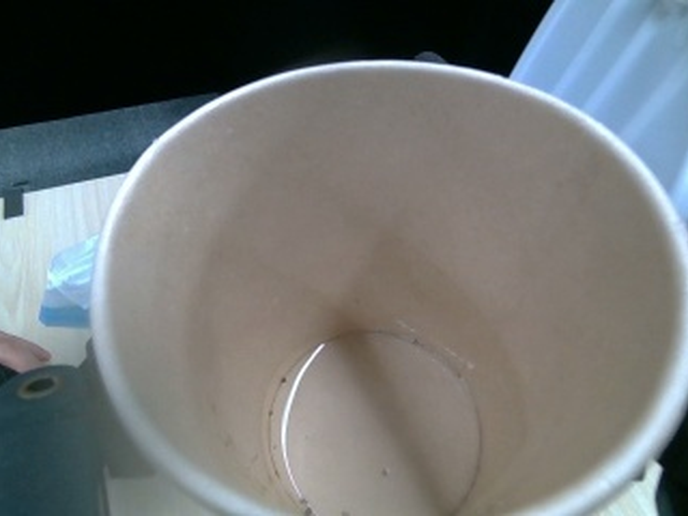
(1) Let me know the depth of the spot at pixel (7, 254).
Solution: 476 mm
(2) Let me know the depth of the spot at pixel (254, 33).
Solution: 1468 mm
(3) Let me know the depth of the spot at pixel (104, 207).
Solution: 533 mm
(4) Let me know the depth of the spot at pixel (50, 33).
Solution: 1223 mm
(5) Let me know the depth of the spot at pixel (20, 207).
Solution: 516 mm
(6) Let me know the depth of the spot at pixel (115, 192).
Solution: 548 mm
